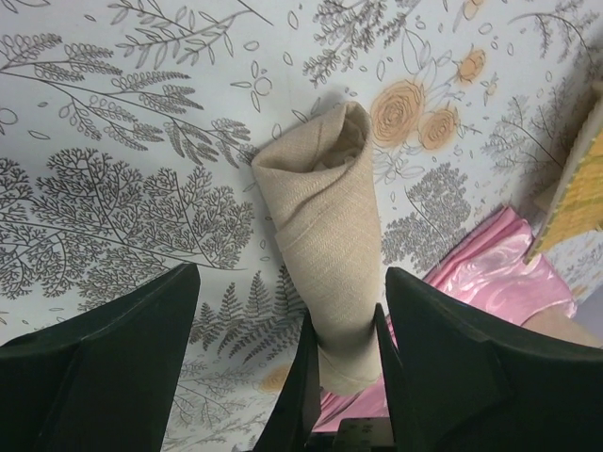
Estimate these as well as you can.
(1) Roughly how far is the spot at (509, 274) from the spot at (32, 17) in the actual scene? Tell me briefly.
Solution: Straight line: 43.7 centimeters.
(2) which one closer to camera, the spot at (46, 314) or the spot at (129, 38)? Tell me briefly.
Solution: The spot at (129, 38) is nearer the lens.
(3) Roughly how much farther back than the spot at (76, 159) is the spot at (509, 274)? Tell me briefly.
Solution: About 24.9 centimeters.
